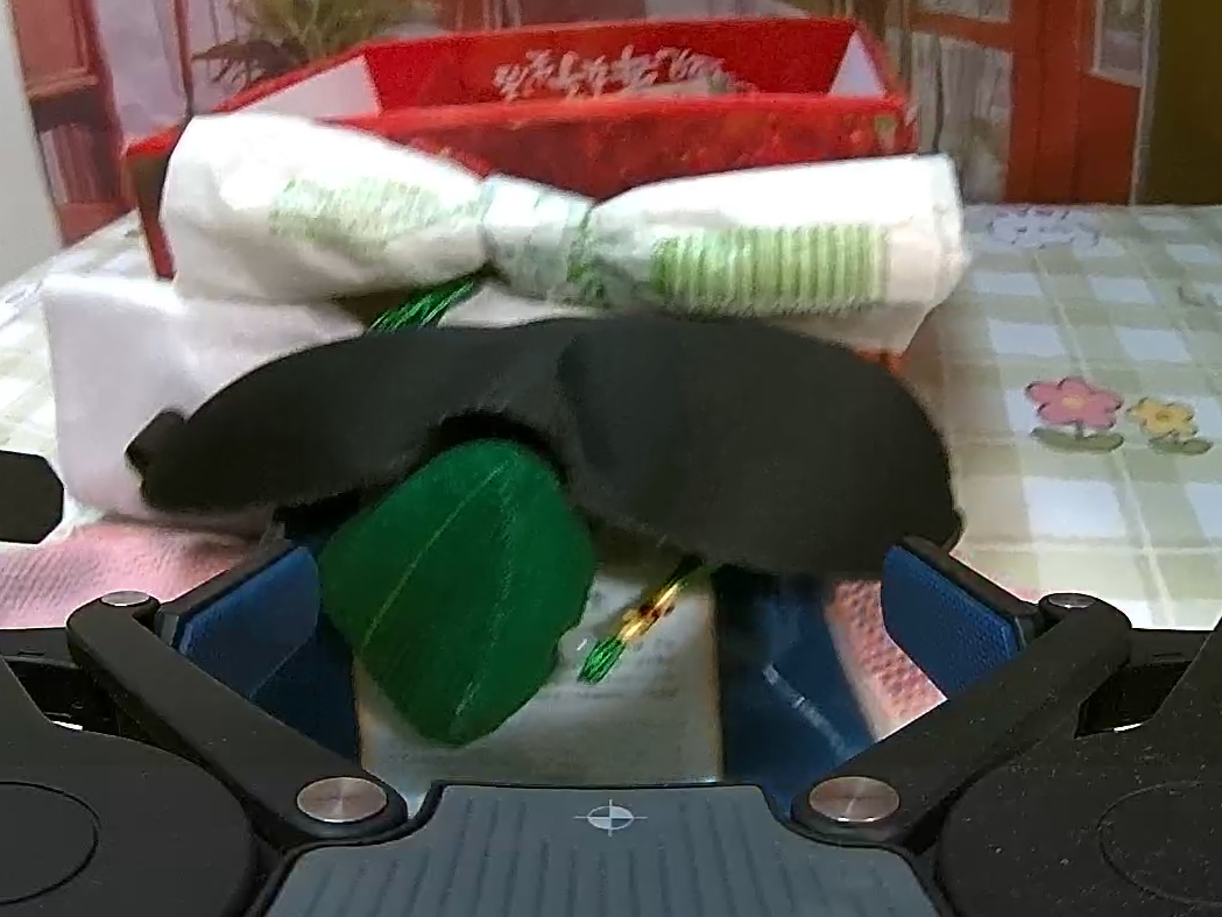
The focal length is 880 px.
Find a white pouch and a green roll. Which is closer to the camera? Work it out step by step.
White pouch: at (117, 366), depth ≈ 25.7 cm
Green roll: at (454, 611), depth ≈ 16.4 cm
Comparison: 16.4 < 25.7
Closer to the camera: green roll
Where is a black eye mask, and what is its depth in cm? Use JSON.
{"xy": [641, 436], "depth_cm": 19.3}
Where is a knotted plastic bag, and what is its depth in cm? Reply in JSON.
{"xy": [548, 226], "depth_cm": 25.5}
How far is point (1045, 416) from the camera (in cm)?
32.0
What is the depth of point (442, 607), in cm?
16.5
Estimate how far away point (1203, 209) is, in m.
0.521
